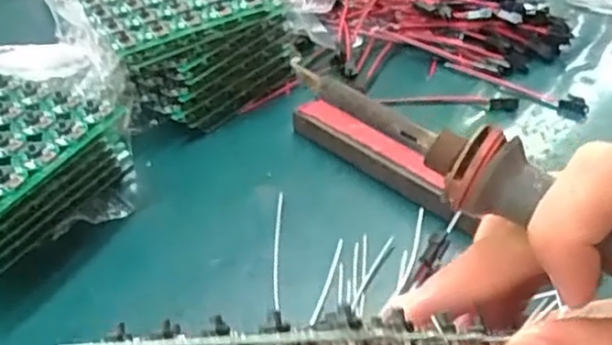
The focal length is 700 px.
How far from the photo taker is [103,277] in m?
0.342

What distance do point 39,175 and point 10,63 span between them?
0.134 metres

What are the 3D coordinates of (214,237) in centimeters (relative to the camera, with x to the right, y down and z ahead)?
(-4.8, 3.4, 37.0)

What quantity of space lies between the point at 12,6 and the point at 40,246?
354 millimetres

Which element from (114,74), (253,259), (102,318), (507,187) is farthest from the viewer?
(114,74)

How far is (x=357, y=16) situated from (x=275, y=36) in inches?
3.24

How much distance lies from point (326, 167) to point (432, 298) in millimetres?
205

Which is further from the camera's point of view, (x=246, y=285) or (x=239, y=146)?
(x=239, y=146)

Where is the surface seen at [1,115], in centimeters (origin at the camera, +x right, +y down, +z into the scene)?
(-16.3, -3.1, 37.7)

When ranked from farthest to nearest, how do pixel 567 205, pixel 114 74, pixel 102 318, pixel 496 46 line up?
pixel 496 46 > pixel 114 74 > pixel 102 318 > pixel 567 205

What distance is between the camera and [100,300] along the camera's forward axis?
0.330 meters

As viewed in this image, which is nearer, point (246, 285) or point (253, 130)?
point (246, 285)

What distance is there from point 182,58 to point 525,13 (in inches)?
9.65

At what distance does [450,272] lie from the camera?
21.9cm

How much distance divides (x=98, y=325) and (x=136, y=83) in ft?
0.623

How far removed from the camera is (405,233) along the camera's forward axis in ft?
1.194

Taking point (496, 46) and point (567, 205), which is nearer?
point (567, 205)

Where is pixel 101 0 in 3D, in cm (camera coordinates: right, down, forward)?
(-13.7, -11.4, 47.2)

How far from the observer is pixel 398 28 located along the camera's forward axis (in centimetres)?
52.9

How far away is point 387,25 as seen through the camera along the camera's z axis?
54.0cm

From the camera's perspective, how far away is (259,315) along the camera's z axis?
325mm

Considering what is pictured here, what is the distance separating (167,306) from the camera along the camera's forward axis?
329 mm

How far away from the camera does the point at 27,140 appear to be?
35.9cm
